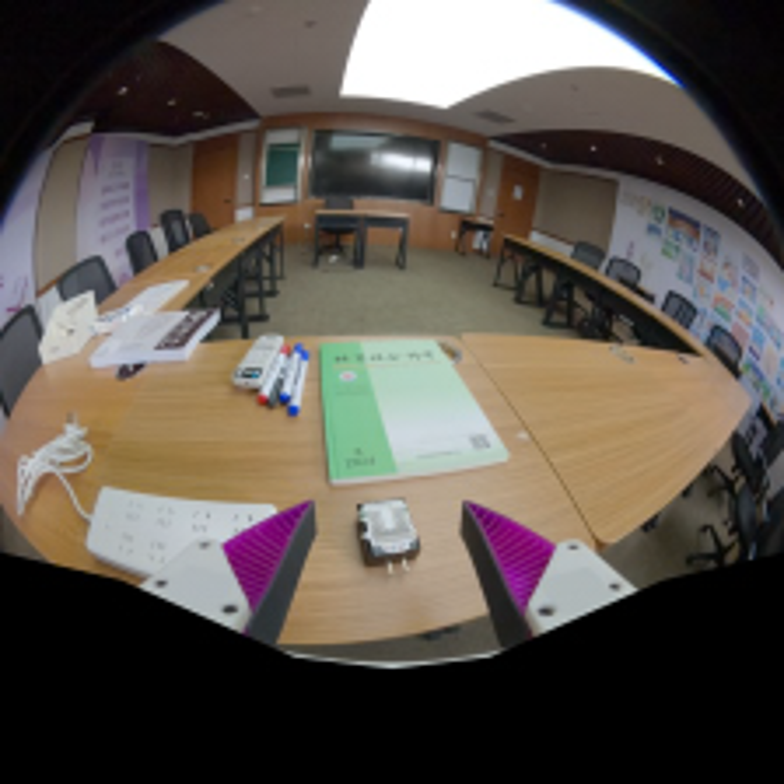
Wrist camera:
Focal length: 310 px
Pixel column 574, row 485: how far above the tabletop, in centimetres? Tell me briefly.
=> It's 0.0 cm up.
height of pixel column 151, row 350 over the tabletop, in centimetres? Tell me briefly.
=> Its height is 2.2 cm.
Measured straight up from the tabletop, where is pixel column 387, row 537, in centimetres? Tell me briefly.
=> It's 2.9 cm up.
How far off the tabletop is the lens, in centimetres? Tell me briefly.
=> It's 26.1 cm up.
